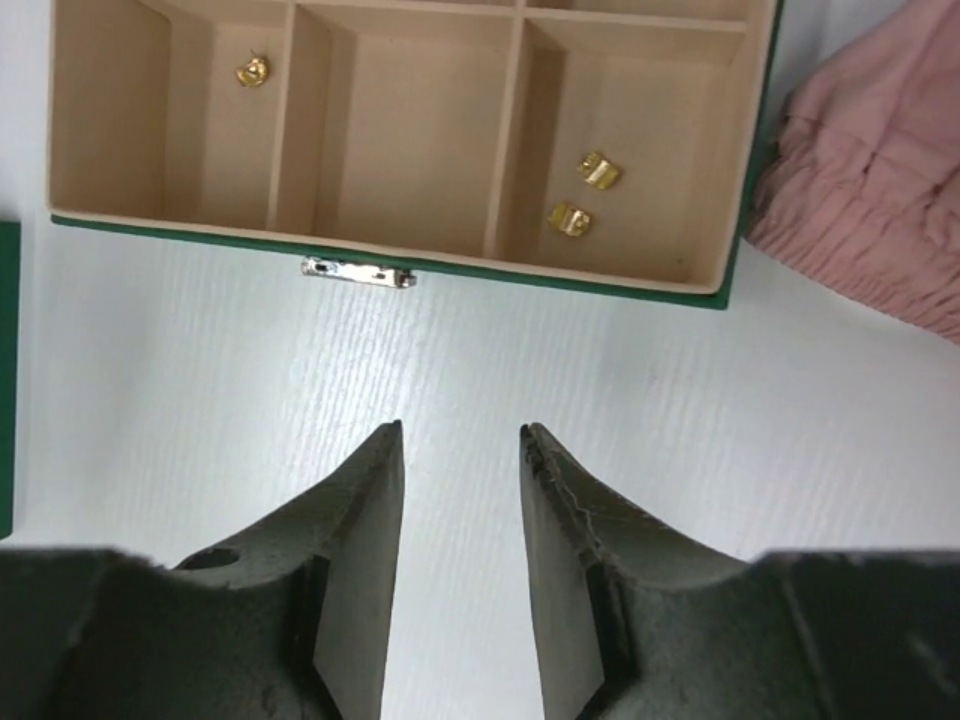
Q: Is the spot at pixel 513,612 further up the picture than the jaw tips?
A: No
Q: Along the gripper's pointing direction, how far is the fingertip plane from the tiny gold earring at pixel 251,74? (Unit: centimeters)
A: Approximately 17.0 centimeters
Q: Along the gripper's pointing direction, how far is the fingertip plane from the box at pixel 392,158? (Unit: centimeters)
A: Approximately 14.0 centimeters
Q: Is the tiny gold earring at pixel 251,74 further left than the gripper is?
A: Yes
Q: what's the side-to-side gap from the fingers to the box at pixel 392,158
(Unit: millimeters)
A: Left: 27 millimeters
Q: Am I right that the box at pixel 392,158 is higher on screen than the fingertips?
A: Yes
